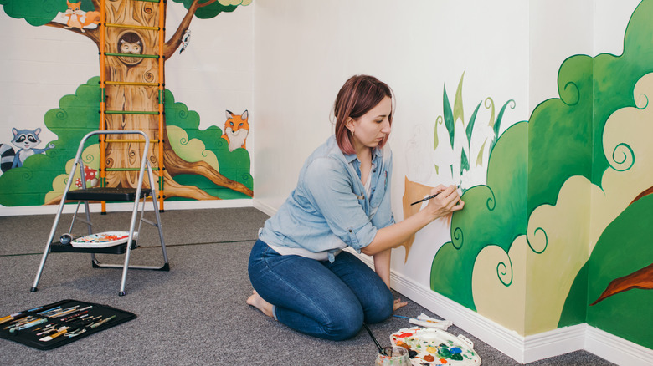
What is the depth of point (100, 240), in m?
2.311
